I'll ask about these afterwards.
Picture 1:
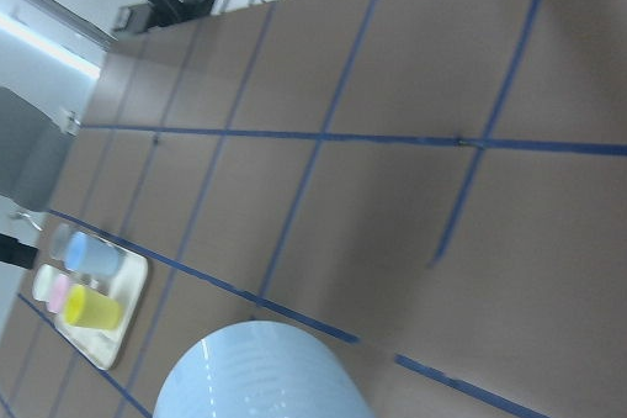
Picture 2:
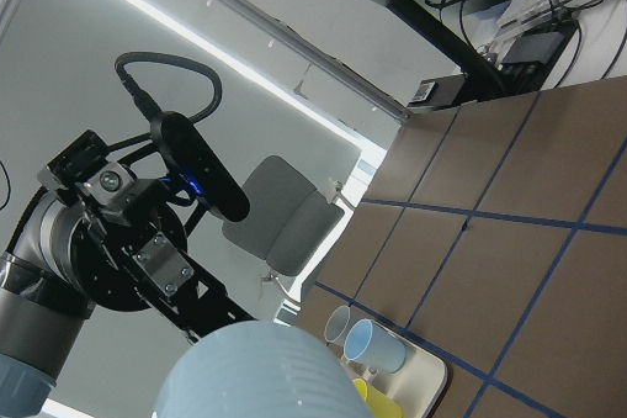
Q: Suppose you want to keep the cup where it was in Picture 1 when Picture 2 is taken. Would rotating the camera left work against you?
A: Yes.
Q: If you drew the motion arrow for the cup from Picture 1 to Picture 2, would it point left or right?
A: Right.
